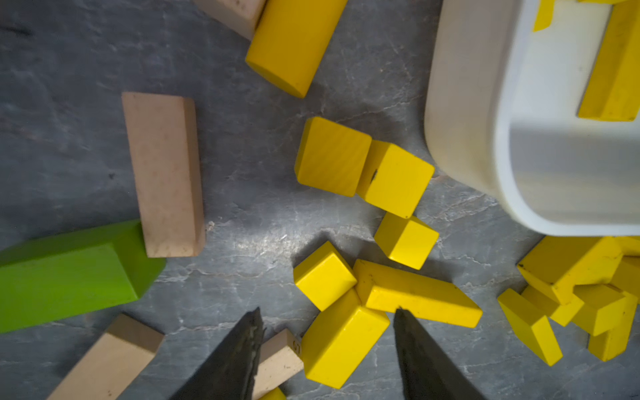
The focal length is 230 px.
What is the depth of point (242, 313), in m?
0.153
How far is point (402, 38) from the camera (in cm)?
12.5
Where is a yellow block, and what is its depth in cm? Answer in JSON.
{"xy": [342, 342], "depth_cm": 13.9}
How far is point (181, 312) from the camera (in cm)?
14.4
